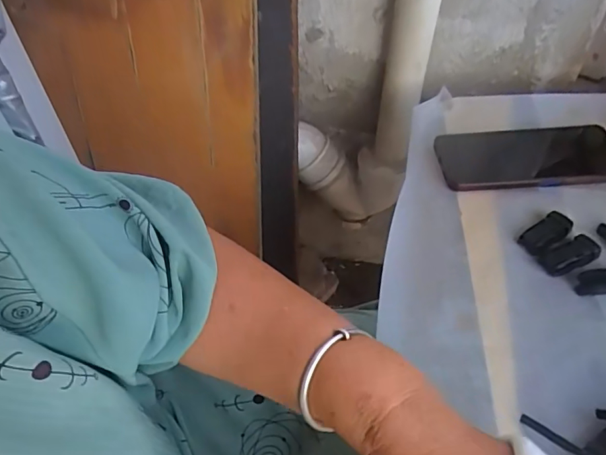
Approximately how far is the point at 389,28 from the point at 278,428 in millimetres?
485

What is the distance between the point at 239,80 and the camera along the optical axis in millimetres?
603

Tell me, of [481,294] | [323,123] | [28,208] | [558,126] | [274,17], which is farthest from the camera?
[323,123]

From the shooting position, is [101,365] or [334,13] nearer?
[101,365]

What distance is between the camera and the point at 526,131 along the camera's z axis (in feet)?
1.71

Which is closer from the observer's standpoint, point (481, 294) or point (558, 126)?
point (481, 294)

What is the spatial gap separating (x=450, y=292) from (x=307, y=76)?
40.9 cm

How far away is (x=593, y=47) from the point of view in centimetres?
64.6

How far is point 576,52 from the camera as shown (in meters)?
0.62

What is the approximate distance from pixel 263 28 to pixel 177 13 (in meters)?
0.13

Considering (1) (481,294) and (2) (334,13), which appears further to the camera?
(2) (334,13)

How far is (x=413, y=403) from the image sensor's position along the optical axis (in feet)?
0.75

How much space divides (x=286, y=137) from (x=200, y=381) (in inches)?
14.77

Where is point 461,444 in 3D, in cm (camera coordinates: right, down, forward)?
(6.7, 9.3, 21.1)

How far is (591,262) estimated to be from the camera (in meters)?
0.41

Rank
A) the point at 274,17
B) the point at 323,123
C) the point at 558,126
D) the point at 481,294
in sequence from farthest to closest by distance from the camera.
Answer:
the point at 323,123, the point at 274,17, the point at 558,126, the point at 481,294

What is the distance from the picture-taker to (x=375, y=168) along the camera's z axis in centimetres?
72.5

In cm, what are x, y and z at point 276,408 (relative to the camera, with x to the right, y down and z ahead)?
(-2.2, 15.1, 40.2)

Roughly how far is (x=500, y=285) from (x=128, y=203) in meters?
0.29

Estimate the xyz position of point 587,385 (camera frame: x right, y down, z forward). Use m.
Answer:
(0.186, 0.105, 0.335)

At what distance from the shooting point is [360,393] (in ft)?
0.76

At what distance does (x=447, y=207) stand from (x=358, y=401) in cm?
27.0

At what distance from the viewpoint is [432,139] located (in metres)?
0.52
